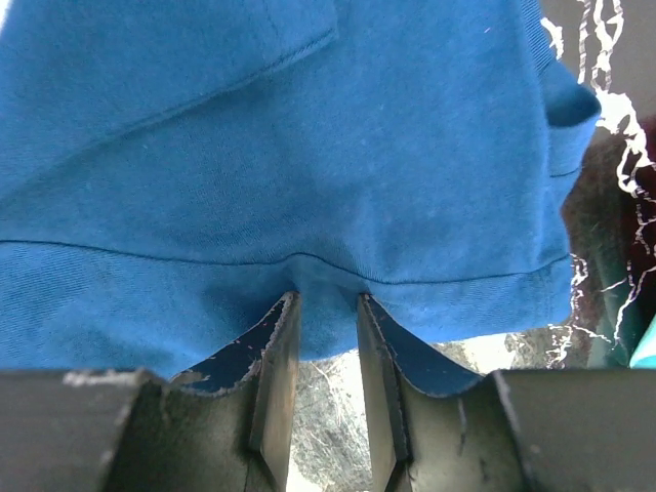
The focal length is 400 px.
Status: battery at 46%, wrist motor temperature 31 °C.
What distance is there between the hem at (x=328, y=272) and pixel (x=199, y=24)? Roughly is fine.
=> 86 mm
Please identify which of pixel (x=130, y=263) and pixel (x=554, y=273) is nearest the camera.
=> Pixel (x=130, y=263)
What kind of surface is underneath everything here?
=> It is a dark, shiny surface with white marble-like veins.
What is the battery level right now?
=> The battery is at 46%.
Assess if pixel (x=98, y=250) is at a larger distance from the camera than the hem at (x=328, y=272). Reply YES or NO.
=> NO
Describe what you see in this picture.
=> A two-fingered dark gripper is positioned over a blue piece of fabric with stitched edges, lying on a dark surface with white vein-like markings.
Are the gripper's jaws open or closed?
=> The gripper is partly open, with a gap between its two fingers.
